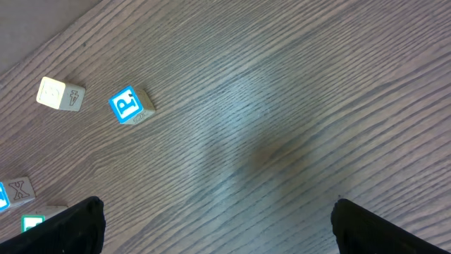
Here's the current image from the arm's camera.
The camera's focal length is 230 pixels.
To grasp the cube at <60, 95>, the gripper must open about 3.0 cm.
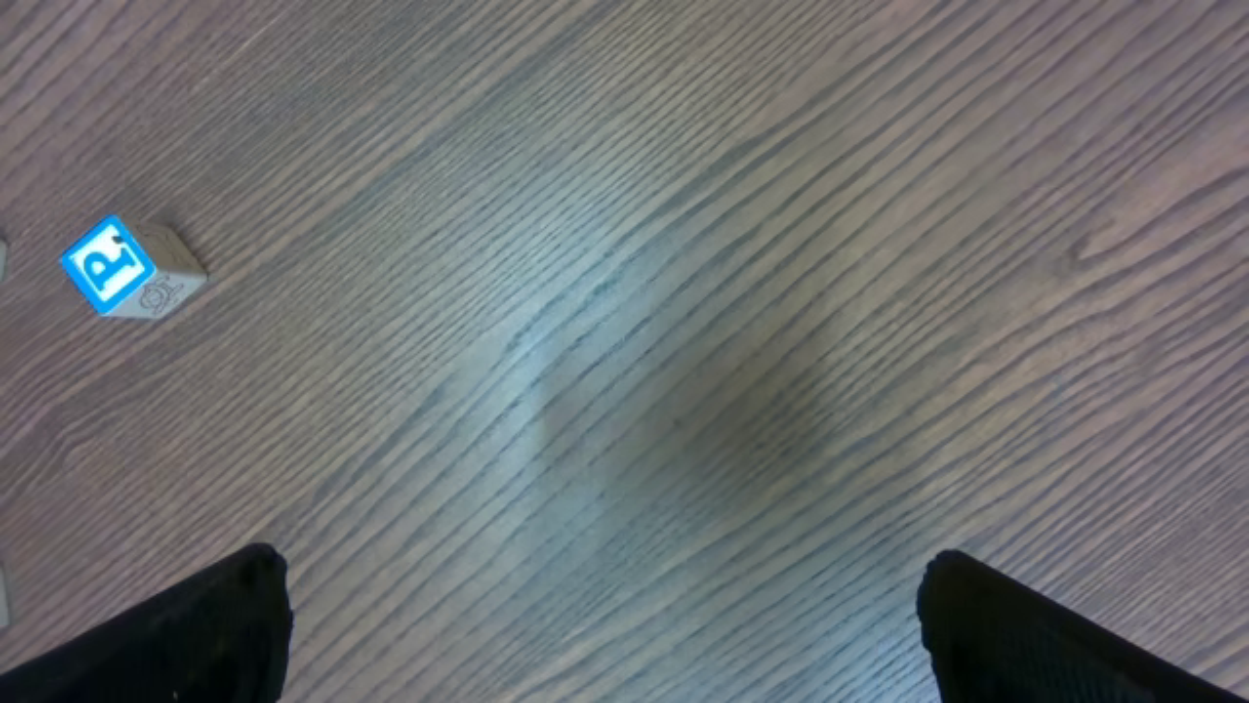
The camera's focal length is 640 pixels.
To grasp the blue-lettered cube at <131, 266>, the gripper must open about 4.1 cm.
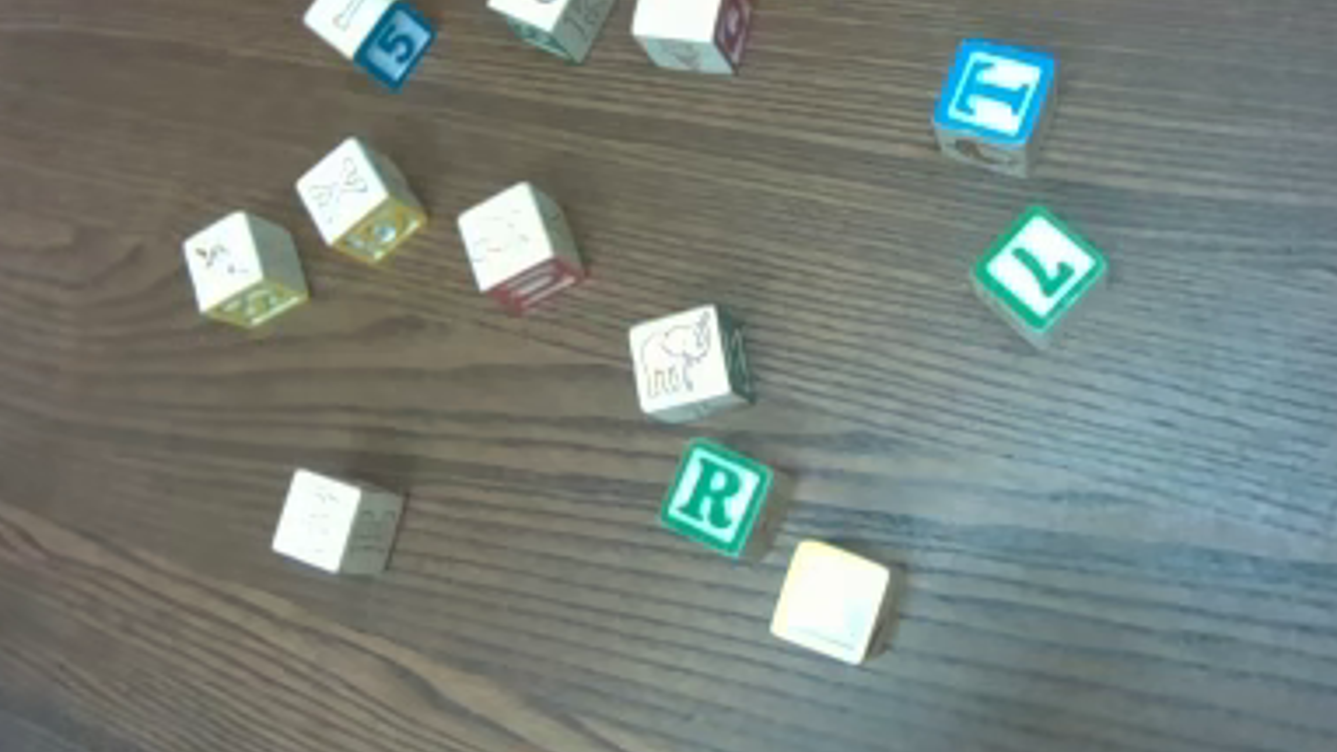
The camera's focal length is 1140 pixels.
To grasp the green-bordered cube at <1037, 271>, the gripper must open about 2.8 cm.
